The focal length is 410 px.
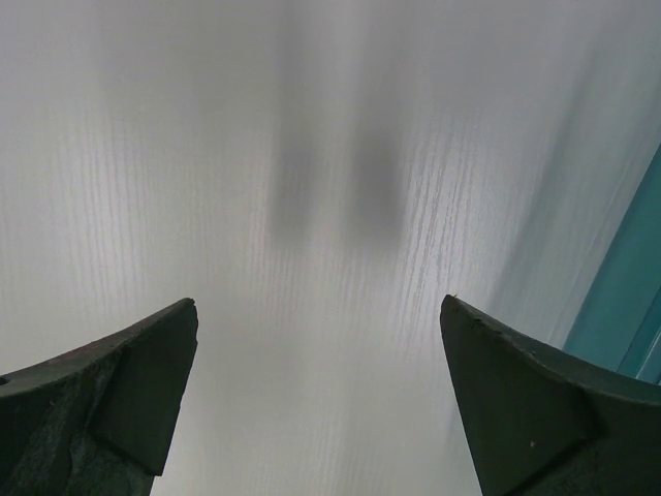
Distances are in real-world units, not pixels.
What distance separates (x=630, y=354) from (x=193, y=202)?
9.15 inches

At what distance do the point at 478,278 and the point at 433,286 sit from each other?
2.6 centimetres

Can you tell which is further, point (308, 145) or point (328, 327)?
point (328, 327)

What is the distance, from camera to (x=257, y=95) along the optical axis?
20.8 cm

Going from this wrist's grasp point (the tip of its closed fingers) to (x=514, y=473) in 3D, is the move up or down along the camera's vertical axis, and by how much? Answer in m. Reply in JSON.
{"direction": "down", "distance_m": 0.031}

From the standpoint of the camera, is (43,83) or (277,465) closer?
(43,83)

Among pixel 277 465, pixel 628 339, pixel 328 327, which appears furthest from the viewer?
pixel 277 465

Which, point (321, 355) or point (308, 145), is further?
point (321, 355)

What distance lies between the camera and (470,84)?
0.662 feet

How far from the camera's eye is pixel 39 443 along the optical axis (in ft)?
0.215

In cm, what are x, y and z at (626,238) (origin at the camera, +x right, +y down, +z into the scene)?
(15.6, -0.7, 21.1)

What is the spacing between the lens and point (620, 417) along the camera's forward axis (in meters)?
0.060

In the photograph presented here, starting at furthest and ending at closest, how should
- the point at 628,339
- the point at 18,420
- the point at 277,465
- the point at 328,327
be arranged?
the point at 277,465
the point at 328,327
the point at 628,339
the point at 18,420

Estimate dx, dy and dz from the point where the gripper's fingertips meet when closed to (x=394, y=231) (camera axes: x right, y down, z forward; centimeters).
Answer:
(3.9, -3.1, 7.7)

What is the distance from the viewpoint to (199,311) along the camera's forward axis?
246 mm

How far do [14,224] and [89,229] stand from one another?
0.045 metres

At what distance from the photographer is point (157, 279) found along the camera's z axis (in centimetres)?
24.0

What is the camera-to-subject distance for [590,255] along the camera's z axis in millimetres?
224

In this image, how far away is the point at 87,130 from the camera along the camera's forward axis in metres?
0.217

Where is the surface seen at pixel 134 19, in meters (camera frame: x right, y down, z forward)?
(-0.098, -0.116, 0.201)

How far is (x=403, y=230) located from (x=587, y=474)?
0.538ft

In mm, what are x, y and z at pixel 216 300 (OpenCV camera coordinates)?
(-68, 29, 243)

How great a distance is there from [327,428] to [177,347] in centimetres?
17.2

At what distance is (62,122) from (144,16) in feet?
0.237

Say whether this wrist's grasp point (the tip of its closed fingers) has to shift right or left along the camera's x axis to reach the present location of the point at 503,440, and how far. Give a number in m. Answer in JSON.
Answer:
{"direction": "right", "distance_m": 0.046}

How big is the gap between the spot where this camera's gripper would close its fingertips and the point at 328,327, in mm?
99

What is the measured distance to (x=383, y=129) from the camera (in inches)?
8.27
